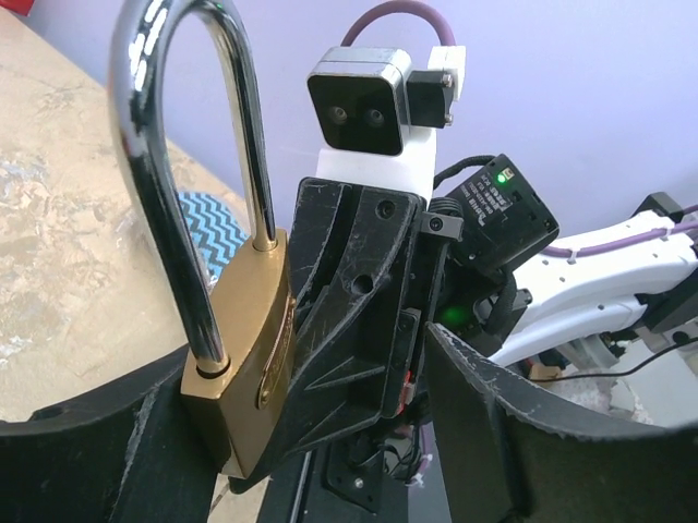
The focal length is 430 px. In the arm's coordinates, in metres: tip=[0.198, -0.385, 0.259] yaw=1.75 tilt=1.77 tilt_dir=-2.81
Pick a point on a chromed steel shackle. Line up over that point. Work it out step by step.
Chromed steel shackle: at (146, 26)
Where the gripper would land: (318, 348)
Offset right in the picture ≈ -0.079 m
Offset up in the picture ≈ -0.041 m (as if seen from straight overhead; perspective puts the point's pixel above the landing spot)
Picture right, in the arm's axes = (cos(yaw), sin(yaw)) = (cos(1.75), sin(1.75)) = (-0.178, 0.984)
Picture up, in the arm's axes = (-sin(yaw), cos(yaw)) = (-0.984, -0.178)
Move = offset right * picture right + offset up * picture up = -0.079 * (-0.178, 0.984) + (-0.041) * (-0.984, -0.178) = (0.054, -0.070) m
New position = tip + move = (0.198, -0.385) + (0.054, -0.070) = (0.252, -0.455) m
Length of the move = sqrt(0.054^2 + (-0.070)^2) = 0.088 m
Lined up before moving (within 0.02 m)? 0.088 >= 0.02, so no
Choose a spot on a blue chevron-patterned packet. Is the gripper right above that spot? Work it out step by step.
Blue chevron-patterned packet: at (216, 231)
Where the gripper would land: (318, 348)
Offset right in the picture ≈ -0.030 m
Offset up in the picture ≈ 0.281 m
Picture right, in the arm's axes = (cos(yaw), sin(yaw)) = (cos(1.75), sin(1.75)) = (-0.178, 0.984)
Picture up, in the arm's axes = (-sin(yaw), cos(yaw)) = (-0.984, -0.178)
Move = offset right * picture right + offset up * picture up = -0.030 * (-0.178, 0.984) + 0.281 * (-0.984, -0.178) = (-0.271, -0.080) m
New position = tip + move = (0.198, -0.385) + (-0.271, -0.080) = (-0.073, -0.465) m
Length of the move = sqrt((-0.271)^2 + (-0.080)^2) = 0.283 m
Lined up (within 0.02 m)? 0.283 >= 0.02, so no
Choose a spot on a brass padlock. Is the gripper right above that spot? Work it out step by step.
Brass padlock: at (238, 365)
Where the gripper would land: (318, 348)
Offset right in the picture ≈ -0.034 m
Offset up in the picture ≈ -0.042 m
Picture right, in the arm's axes = (cos(yaw), sin(yaw)) = (cos(1.75), sin(1.75)) = (-0.178, 0.984)
Picture up, in the arm's axes = (-sin(yaw), cos(yaw)) = (-0.984, -0.178)
Move = offset right * picture right + offset up * picture up = -0.034 * (-0.178, 0.984) + (-0.042) * (-0.984, -0.178) = (0.047, -0.026) m
New position = tip + move = (0.198, -0.385) + (0.047, -0.026) = (0.245, -0.411) m
Length of the move = sqrt(0.047^2 + (-0.026)^2) = 0.054 m
Lined up (within 0.02 m)? 0.054 >= 0.02, so no
